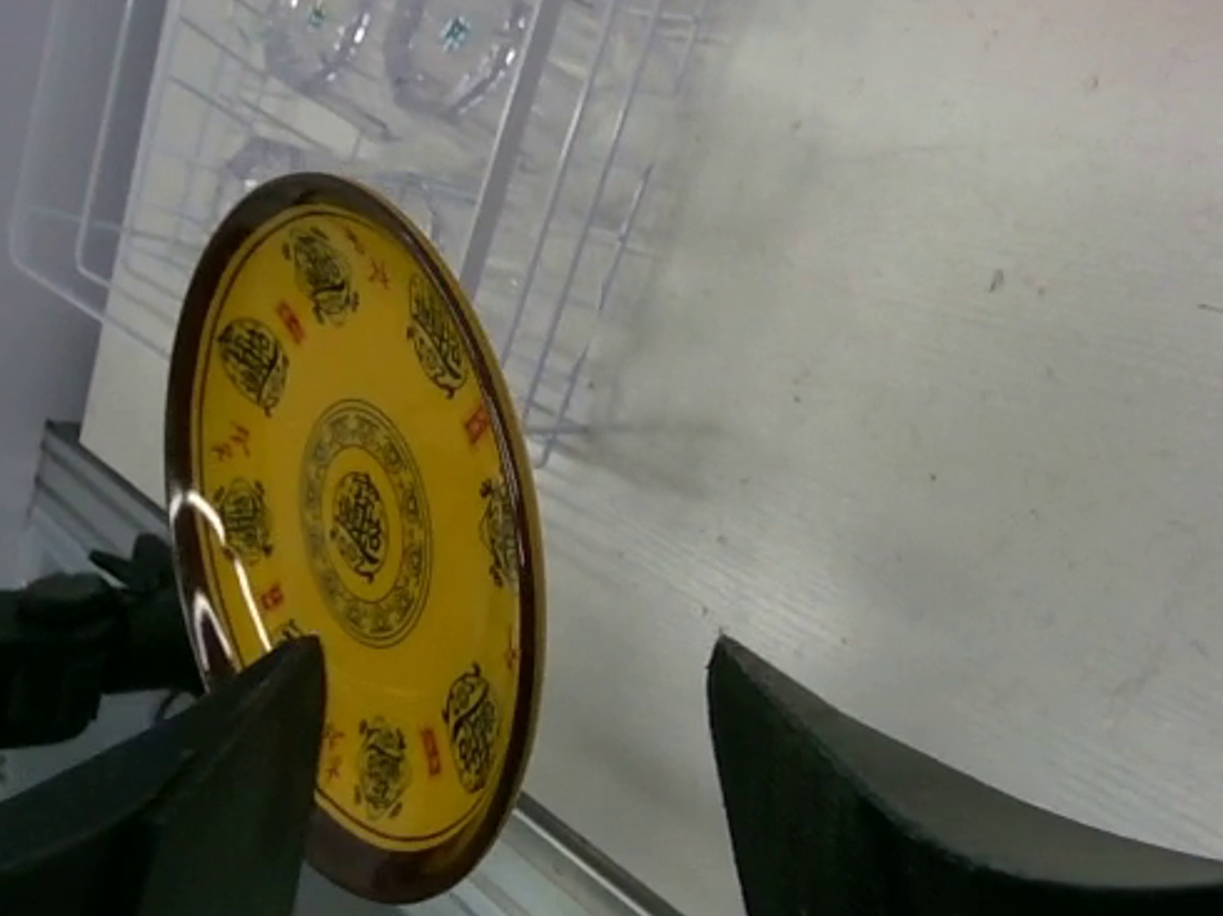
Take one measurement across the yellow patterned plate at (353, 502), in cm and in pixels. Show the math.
True span: about 14.3 cm
Edge pixels: (293, 175), (421, 898)
Span in the image = sqrt((421 - 293)^2 + (898 - 175)^2) = 734 px
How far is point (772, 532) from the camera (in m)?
0.376
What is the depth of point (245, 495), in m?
0.252
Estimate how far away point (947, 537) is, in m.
0.331
